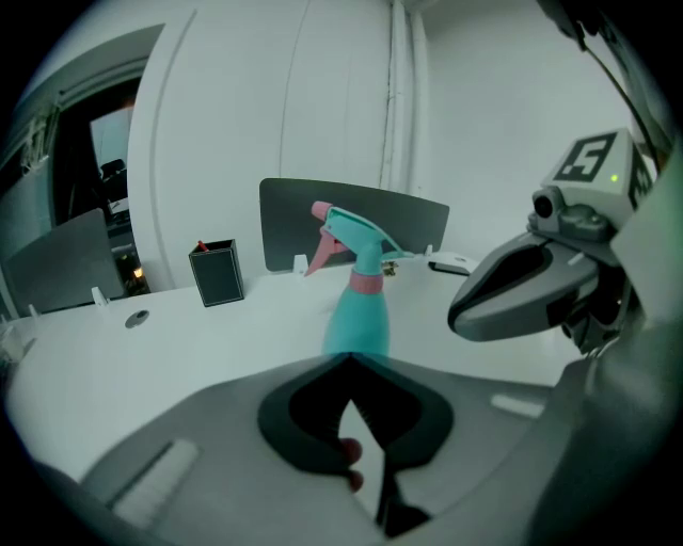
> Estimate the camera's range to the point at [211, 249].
~11.8 inches
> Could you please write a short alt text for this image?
Robot grippers near a spray bottle on a white office desk.
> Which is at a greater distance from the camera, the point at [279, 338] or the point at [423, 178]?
the point at [423, 178]
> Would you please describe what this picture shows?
A wide-angle view from a robot gripper shows a white desk with a spray bottle, a pen holder and grey divider panels, with another gripper on the right.
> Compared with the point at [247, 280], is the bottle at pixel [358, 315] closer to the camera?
yes
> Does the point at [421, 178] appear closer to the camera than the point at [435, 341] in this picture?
no
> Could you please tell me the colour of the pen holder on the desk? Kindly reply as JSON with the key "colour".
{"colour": "black"}
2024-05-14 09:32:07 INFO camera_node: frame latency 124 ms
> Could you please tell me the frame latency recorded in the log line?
The recorded frame latency is 124 ms.
